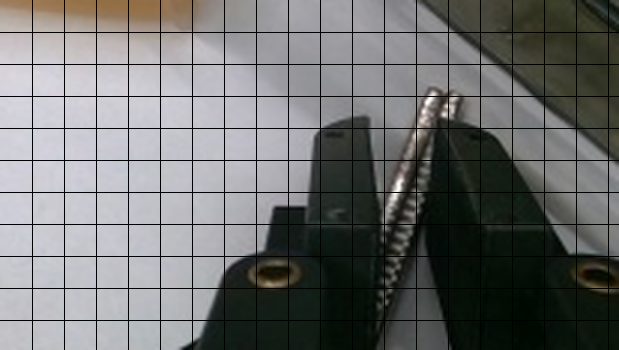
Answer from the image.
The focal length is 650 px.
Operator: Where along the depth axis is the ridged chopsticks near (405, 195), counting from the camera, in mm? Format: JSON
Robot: {"result_mm": 93}
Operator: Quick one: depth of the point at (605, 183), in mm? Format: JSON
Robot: {"result_mm": 114}
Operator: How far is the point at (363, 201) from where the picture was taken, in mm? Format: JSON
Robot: {"result_mm": 76}
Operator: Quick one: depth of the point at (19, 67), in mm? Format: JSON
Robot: {"result_mm": 120}
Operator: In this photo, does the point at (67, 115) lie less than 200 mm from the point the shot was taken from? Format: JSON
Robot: {"result": true}
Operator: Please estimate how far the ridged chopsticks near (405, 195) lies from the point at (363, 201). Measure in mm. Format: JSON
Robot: {"result_mm": 18}
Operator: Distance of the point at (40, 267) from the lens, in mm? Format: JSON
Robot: {"result_mm": 110}
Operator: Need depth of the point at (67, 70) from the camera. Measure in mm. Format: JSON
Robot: {"result_mm": 120}
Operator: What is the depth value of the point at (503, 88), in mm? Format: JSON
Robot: {"result_mm": 118}
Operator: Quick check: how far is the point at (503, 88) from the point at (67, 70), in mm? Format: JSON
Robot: {"result_mm": 80}
